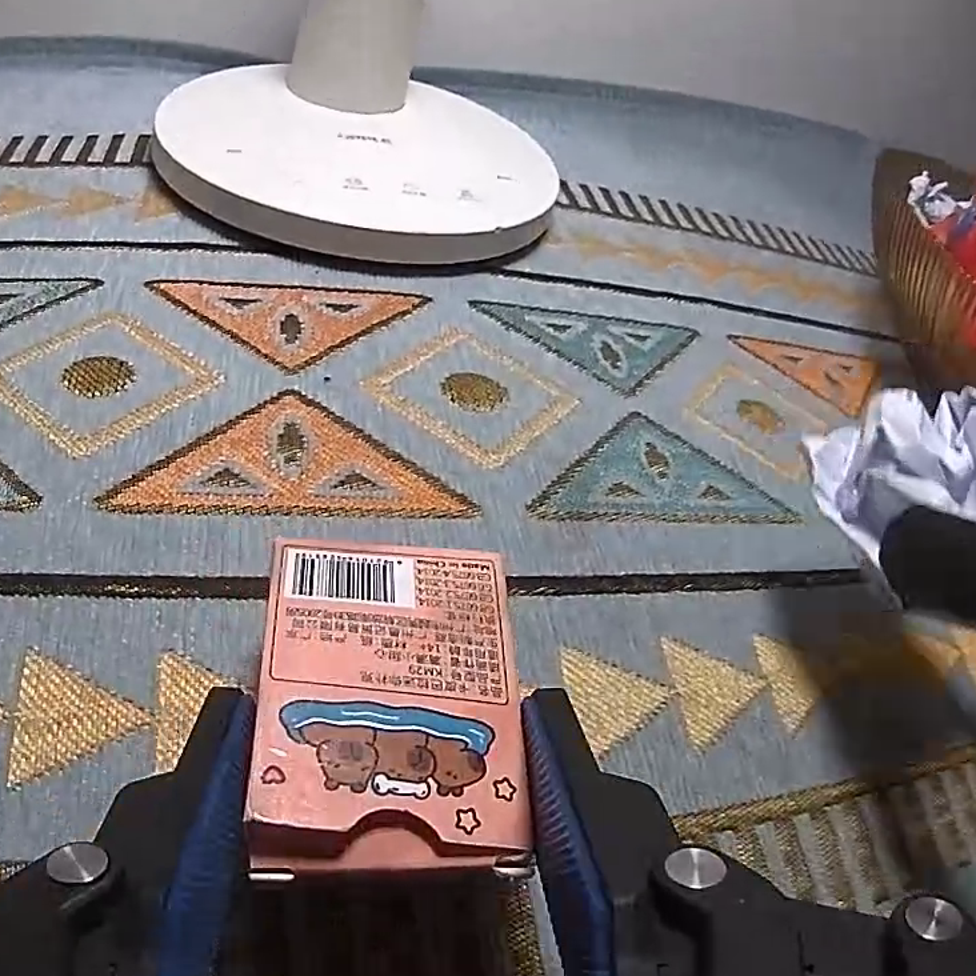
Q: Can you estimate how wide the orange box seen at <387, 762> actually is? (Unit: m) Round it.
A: 0.04 m
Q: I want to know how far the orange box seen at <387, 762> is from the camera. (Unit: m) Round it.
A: 0.11 m
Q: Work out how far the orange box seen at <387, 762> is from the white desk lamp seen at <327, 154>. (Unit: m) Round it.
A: 0.23 m
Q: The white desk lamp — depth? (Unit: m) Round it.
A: 0.27 m
